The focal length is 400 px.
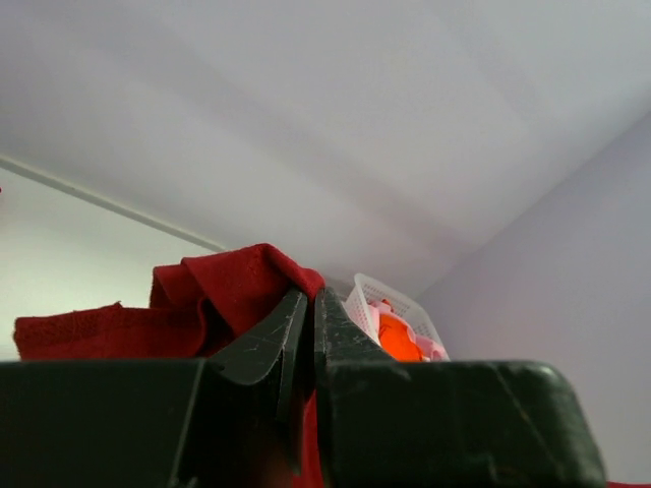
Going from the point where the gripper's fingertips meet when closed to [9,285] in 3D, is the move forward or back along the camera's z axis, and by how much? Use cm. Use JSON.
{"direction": "forward", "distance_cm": 30.2}

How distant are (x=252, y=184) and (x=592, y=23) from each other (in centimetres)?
64.0

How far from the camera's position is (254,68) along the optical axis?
587mm

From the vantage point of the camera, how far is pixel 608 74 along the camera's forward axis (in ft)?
2.432

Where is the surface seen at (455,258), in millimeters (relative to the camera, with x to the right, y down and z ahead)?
(329, 23, 1032)

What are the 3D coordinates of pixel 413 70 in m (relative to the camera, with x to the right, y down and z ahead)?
(0.139, -0.292, 0.646)

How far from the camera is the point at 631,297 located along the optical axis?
739 millimetres

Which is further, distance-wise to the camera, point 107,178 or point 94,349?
point 107,178

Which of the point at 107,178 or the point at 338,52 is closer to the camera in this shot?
the point at 338,52

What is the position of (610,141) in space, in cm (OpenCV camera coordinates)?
(62.2, -23.8, 86.6)

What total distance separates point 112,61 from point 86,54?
0.099 feet

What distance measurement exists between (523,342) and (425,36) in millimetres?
647

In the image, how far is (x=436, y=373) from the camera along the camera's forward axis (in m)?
0.033

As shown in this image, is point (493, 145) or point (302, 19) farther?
point (493, 145)

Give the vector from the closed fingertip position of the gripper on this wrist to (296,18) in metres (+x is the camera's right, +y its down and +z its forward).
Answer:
(-0.039, -0.340, 0.403)

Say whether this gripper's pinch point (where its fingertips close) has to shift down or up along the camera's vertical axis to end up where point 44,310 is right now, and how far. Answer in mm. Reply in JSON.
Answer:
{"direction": "down", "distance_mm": 55}

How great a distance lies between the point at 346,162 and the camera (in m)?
0.744

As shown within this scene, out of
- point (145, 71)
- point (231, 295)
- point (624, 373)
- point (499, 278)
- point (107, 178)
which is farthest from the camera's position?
point (499, 278)

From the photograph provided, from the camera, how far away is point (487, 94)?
0.710 meters

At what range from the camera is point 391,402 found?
31 mm

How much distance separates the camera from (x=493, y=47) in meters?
0.649

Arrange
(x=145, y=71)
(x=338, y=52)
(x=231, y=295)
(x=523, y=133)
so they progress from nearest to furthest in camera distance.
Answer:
(x=231, y=295), (x=145, y=71), (x=338, y=52), (x=523, y=133)

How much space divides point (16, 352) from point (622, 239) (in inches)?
39.03

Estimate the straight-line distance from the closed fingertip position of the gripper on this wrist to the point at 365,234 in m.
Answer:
0.750

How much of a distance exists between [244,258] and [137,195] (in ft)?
2.085

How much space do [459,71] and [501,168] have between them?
26.6 cm

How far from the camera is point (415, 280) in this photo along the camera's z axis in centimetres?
105.8
